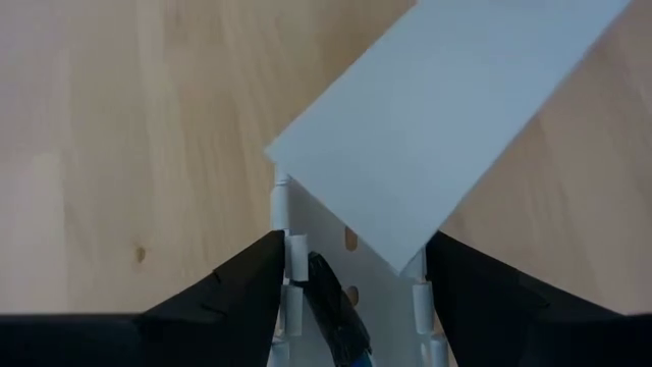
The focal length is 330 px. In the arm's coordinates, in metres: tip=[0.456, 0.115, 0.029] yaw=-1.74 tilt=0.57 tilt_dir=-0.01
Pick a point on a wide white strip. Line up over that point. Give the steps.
Wide white strip: at (390, 147)
Where the gripper would land: (359, 244)
Error right in the picture ≈ 0.009 m
Error up in the picture ≈ 0.024 m
Picture right, in the arm's axes = (cos(yaw), sin(yaw)) = (cos(-1.74), sin(-1.74)) = (-0.168, -0.986)
Picture up, in the arm's axes = (-sin(yaw), cos(yaw)) = (0.986, -0.168)
Move = error right × picture right + error up × picture up = 0.009 × (-0.168, -0.986) + 0.024 × (0.986, -0.168) = (0.022, -0.013) m
New position = tip + move = (0.456, 0.115) + (0.022, -0.013) = (0.478, 0.102) m
Length of the move = √(0.022² + (-0.013)²) = 0.026 m
Already lined up (within 0.02 m)? 0.026 ≥ 0.02, so no
